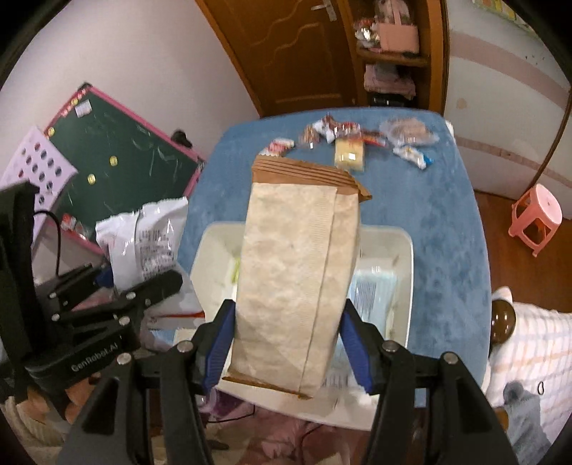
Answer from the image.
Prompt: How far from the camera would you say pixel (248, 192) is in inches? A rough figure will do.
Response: Approximately 18 inches.

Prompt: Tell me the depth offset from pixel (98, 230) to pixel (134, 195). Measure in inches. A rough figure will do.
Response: 19 inches more distance.

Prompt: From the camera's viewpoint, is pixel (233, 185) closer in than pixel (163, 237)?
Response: No.

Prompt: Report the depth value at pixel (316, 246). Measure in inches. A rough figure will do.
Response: I'd say 4 inches.

